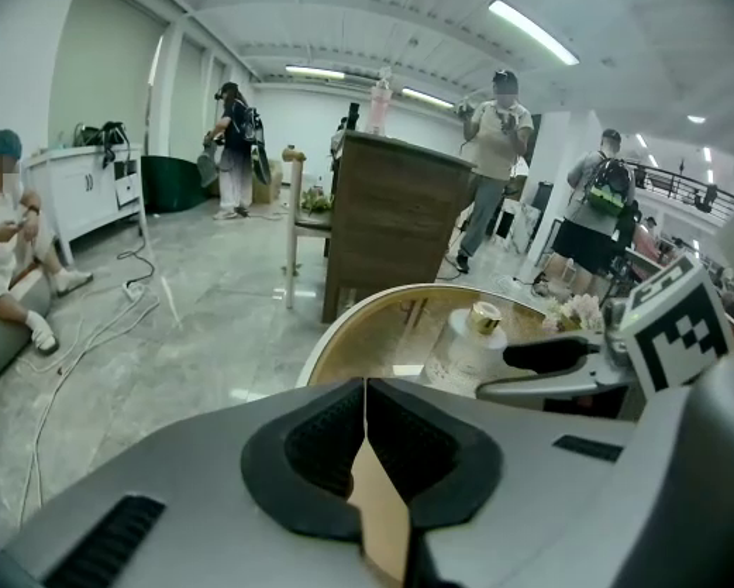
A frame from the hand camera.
How far is pixel <547, 174> to pixel <506, 275> (metres)? Return JSON.
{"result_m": 2.66}

How far is pixel <264, 292> to pixel <244, 272> (metres)? Return JSON.
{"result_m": 0.25}

How far is pixel <175, 380> to pixel <300, 138> (metres)? Return JSON.
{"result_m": 5.06}

Pixel <547, 174> — depth (metres)? Return JSON.
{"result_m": 2.71}

Which is closer to the camera if you compare pixel <175, 380> and pixel <300, 138>? Return JSON.
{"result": "pixel <175, 380>"}

If you measured from the camera, would pixel <323, 154> or pixel <244, 272> be closer? Return JSON.
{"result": "pixel <244, 272>"}

What is the distance between the camera and pixel <506, 275> (metres)? Return JSON.
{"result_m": 1.95}

What is the depth value of pixel <264, 292> (metres)? Return JSON.
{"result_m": 1.02}

